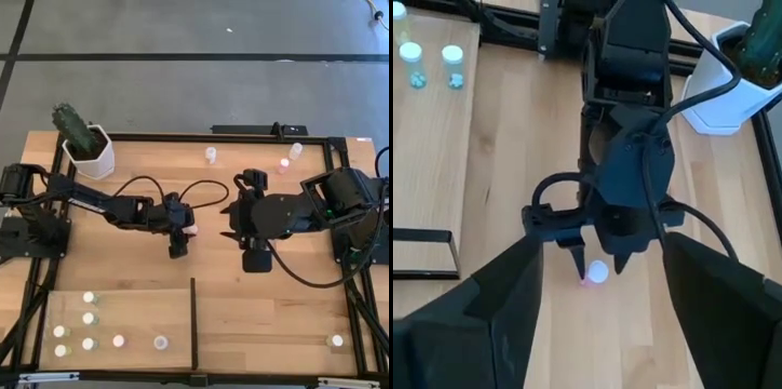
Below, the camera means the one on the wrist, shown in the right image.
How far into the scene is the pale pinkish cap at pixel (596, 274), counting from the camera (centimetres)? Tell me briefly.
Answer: From the lens, the pale pinkish cap at pixel (596, 274) is about 42.9 cm away.
